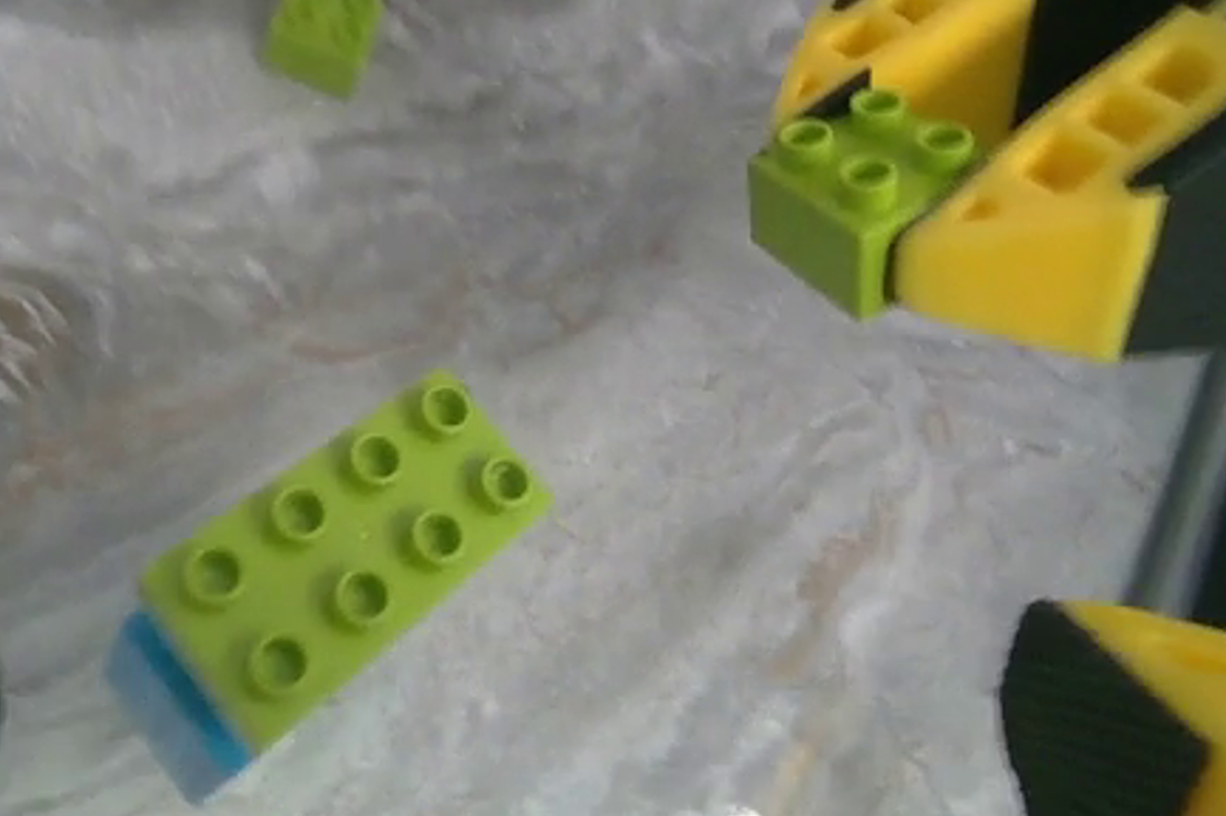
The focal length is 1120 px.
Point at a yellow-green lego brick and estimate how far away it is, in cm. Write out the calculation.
Location: (304, 582)
Edges: (190, 671), (492, 428)
Size in the image = sqrt((492 - 190)^2 + (671 - 428)^2) = 388 px
Actual size: about 6.4 cm
Depth = focal length * actual size / size in the image = 1120 * 6.4 / 388 = 18.5 cm
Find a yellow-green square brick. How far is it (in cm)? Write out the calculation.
Location: (839, 185)
Edges: (794, 271), (901, 101)
Size in the image = sqrt((901 - 794)^2 + (271 - 101)^2) = 201 px
Actual size: about 3.5 cm
Depth = focal length * actual size / size in the image = 1120 * 3.5 / 201 = 19.5 cm
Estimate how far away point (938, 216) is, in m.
0.18
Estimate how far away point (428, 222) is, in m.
0.35
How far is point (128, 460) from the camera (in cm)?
27.8
